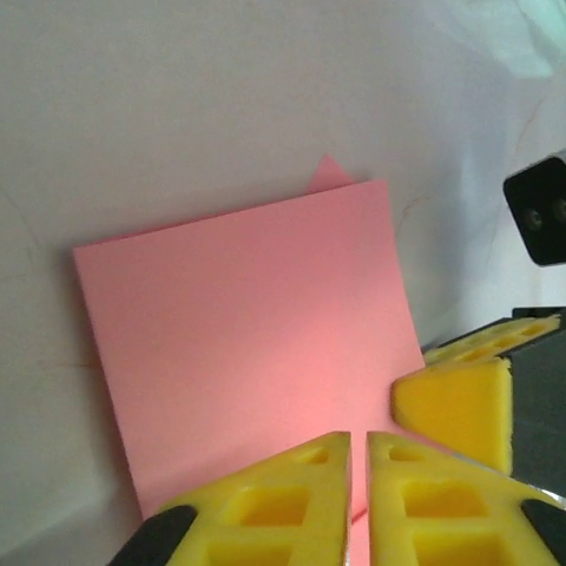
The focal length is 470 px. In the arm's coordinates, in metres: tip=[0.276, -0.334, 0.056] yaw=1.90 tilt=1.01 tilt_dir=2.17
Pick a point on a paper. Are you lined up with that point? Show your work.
Paper: pixel (254, 333)
Where the gripper would land, going straight down: (235, 409)
Gap right in the image ≈ 0.008 m
Gap up in the image ≈ 0.017 m
Image right, in the arm's axes = (cos(yaw), sin(yaw)) = (cos(1.90), sin(1.90)) = (-0.323, 0.946)
Image up, in the arm's axes = (-sin(yaw), cos(yaw)) = (-0.946, -0.323)
Move = gap right × image right + gap up × image up = 0.008 × (-0.323, 0.946) + 0.017 × (-0.946, -0.323) = (-0.019, 0.002) m
New position = tip + move = (0.276, -0.334) + (-0.019, 0.002) = (0.257, -0.332) m
Distance to move = √((-0.019)² + 0.002²) = 0.019 m
Lined up (within 0.02 m)? 0.019 < 0.02, so yes
